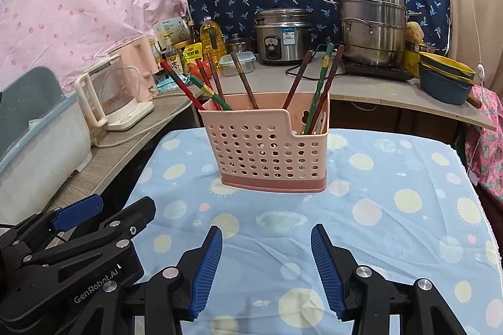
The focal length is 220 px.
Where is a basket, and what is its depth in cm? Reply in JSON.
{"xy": [260, 152], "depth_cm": 31.6}
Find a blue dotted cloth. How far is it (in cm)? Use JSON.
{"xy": [399, 202], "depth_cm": 29.9}
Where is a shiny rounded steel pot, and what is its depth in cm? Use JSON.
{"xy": [372, 12], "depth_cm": 49.7}
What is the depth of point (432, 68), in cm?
48.4
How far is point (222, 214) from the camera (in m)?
0.33
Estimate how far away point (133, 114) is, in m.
0.52
